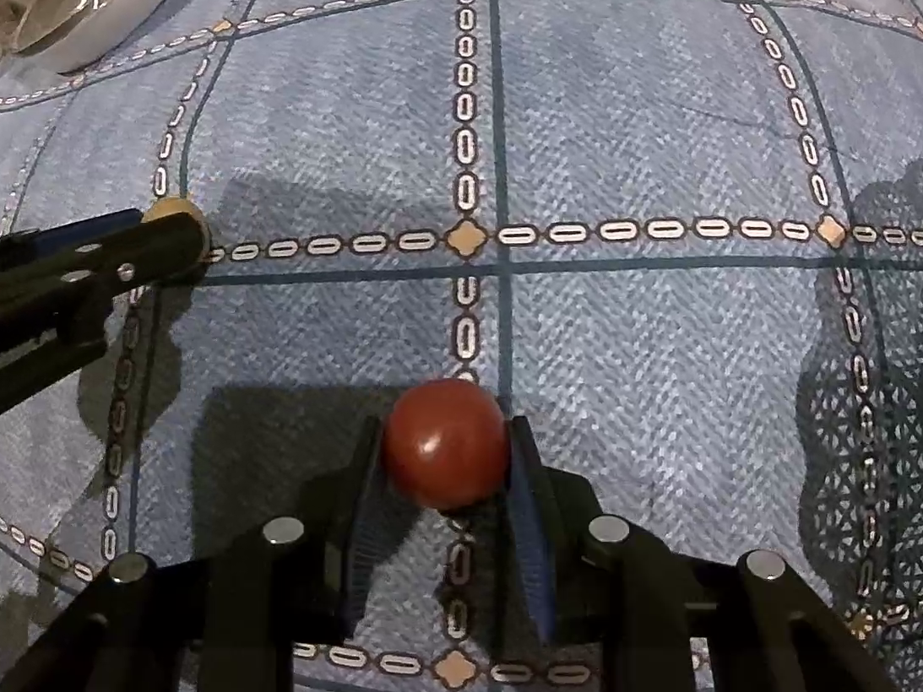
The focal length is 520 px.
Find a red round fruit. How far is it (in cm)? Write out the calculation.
Pixel: (444, 441)
Edge pixels: (445, 379), (445, 510)
Span in the image = 510 − 379 = 131 px
Actual span ≈ 2.9 cm
Distance from the camera = focal length × actual span / span in the image = 520 × 2.9 / 131 = 11.5 cm
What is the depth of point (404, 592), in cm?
13.0
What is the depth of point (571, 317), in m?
0.147
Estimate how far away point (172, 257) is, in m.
0.146
